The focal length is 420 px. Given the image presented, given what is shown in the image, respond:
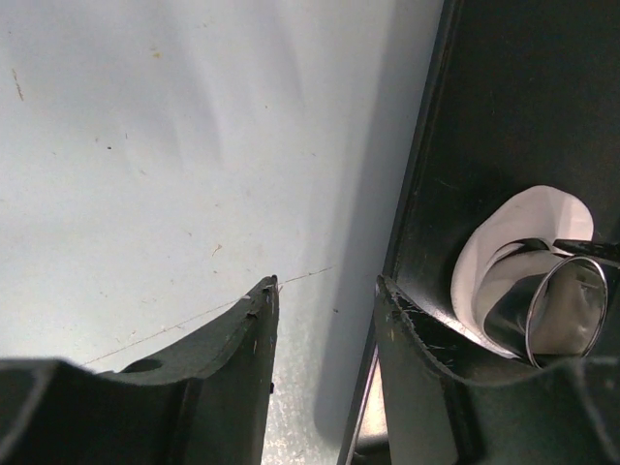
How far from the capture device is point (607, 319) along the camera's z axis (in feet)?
1.017

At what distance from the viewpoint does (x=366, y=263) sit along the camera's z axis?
0.214m

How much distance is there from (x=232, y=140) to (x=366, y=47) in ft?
0.224

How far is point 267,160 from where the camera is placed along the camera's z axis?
177 millimetres

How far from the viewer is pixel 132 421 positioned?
0.152 ft

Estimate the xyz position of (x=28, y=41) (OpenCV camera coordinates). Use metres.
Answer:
(-0.090, -0.061, 0.136)

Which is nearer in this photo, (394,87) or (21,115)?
(21,115)

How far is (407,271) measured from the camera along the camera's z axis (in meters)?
0.224

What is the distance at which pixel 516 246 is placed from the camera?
0.237 m

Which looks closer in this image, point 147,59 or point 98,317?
point 147,59

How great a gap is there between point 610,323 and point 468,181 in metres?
0.201

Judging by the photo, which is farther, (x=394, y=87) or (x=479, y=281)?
(x=479, y=281)

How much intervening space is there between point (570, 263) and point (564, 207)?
40 millimetres

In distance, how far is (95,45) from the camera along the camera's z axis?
142 millimetres

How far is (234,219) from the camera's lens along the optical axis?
0.595 feet

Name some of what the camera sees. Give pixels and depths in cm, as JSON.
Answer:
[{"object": "table", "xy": [110, 145], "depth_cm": 15.5}]

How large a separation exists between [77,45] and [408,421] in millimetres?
151

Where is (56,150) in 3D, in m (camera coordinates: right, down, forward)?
(-0.089, -0.029, 0.150)
